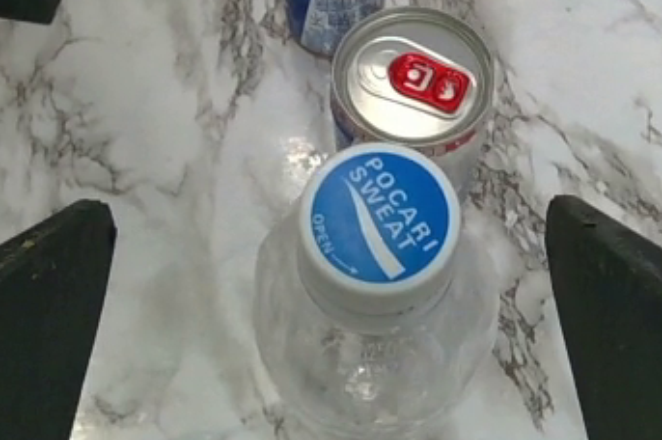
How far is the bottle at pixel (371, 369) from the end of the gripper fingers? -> Around 4.1 centimetres
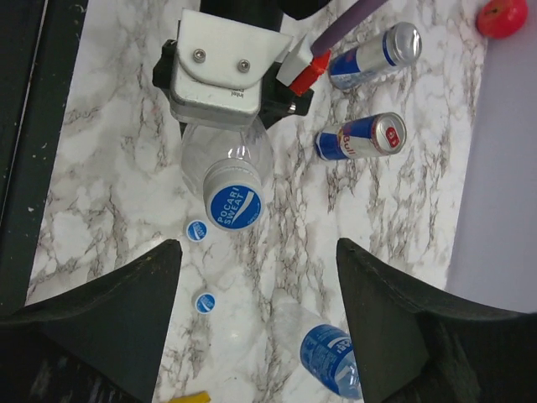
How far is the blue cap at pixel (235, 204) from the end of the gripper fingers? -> Around 2.4 centimetres
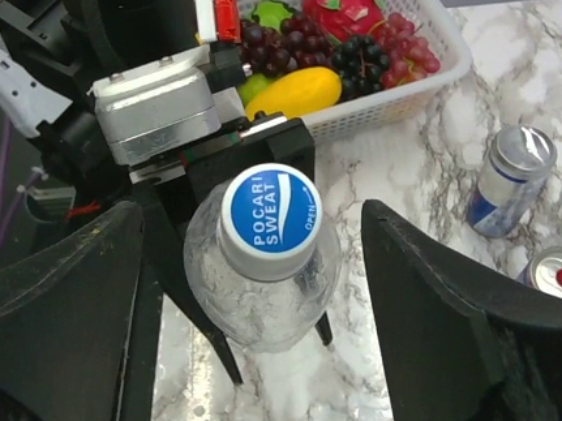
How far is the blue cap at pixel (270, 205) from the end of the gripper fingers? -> Around 1.1 centimetres
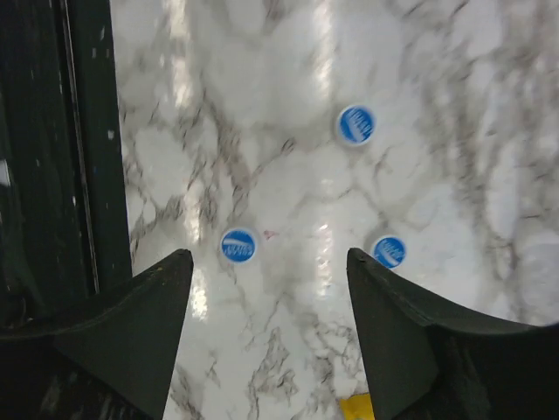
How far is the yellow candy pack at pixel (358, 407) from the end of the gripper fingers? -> Around 21.1 centimetres
